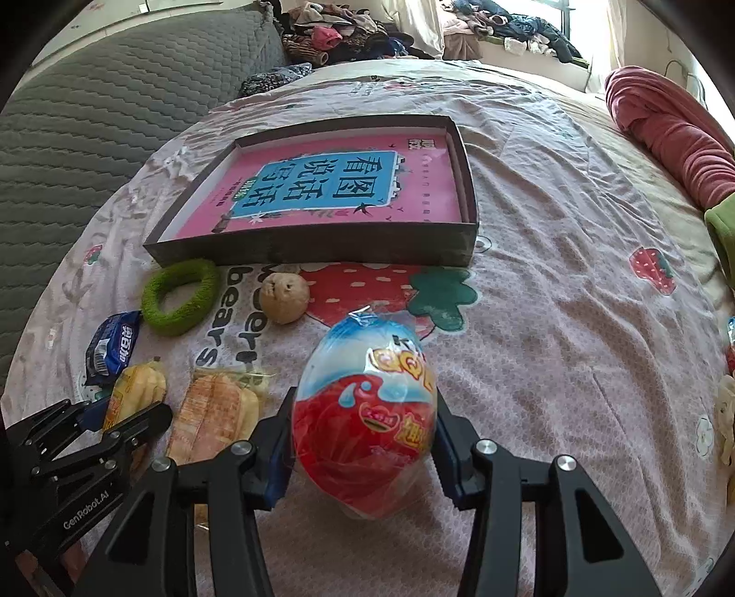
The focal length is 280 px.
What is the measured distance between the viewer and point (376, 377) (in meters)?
0.08

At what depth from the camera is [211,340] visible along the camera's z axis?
0.17m

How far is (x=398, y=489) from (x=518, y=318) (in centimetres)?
12.2

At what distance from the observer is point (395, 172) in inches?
9.80

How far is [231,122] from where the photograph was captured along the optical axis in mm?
472

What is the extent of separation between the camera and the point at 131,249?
0.27m

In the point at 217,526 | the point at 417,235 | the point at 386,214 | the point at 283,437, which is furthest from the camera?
the point at 386,214

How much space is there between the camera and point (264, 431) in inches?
3.23

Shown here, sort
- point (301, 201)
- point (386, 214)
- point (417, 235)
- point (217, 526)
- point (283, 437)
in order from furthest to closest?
point (301, 201)
point (386, 214)
point (417, 235)
point (283, 437)
point (217, 526)

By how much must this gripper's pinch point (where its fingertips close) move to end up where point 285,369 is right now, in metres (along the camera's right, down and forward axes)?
(-0.046, -0.009, 0.024)

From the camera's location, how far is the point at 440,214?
0.672 feet

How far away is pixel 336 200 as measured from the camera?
234mm

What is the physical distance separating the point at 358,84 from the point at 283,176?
1.601 ft

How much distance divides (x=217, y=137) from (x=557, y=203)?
1.970 ft

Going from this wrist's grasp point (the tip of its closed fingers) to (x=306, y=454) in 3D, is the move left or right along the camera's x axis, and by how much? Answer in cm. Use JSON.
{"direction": "left", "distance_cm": 1.8}

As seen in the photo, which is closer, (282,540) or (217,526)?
(217,526)

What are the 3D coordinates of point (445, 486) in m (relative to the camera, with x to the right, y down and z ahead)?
(0.024, 0.050, 0.072)

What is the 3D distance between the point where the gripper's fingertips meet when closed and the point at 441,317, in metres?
0.07

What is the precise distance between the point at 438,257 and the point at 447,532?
161 mm

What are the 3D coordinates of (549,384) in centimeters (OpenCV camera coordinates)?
(9.7, 3.3, 12.3)

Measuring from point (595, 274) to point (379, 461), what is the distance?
0.659 ft

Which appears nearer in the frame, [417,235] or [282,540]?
[282,540]

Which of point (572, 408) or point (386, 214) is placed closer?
point (572, 408)

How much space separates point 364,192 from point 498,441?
22.1cm

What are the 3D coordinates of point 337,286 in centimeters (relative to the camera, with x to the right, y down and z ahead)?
(-1.8, -2.3, 18.6)

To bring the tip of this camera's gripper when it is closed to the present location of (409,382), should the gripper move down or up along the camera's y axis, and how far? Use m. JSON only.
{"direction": "up", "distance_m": 0.019}

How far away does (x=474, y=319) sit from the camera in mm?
155
